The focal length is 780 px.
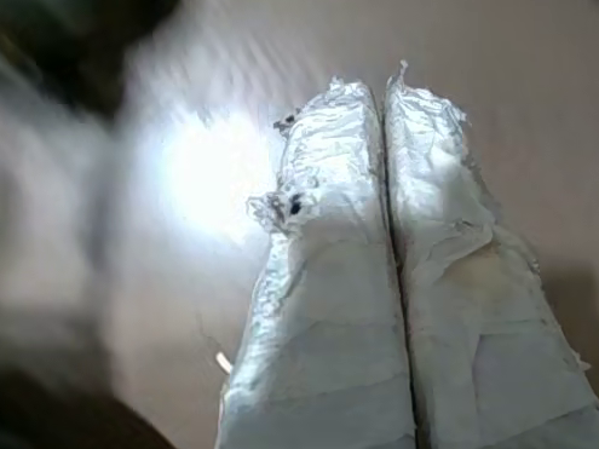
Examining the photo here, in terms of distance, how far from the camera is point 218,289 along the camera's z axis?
0.68 metres

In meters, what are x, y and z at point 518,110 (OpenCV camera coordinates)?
(0.189, -0.098, 0.664)

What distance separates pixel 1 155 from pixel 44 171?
0.04m

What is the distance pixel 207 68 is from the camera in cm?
68.2

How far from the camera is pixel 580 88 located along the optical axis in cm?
66.0

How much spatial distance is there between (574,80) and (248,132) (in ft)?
0.94

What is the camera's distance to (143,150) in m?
0.69

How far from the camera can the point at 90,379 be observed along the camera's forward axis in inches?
27.05

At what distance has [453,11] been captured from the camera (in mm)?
669

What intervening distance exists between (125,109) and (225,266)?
165 mm

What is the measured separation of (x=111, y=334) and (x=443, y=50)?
37.8cm

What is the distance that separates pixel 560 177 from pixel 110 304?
1.317 ft

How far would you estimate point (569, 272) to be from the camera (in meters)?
0.66

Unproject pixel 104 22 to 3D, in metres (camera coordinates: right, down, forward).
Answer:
(-0.148, -0.153, 0.584)

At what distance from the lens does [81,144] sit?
0.69 m

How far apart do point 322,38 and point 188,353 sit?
0.30 metres

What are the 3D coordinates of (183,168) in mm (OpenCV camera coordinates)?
(-101, -49, 683)

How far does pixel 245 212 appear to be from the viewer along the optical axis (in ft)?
2.25
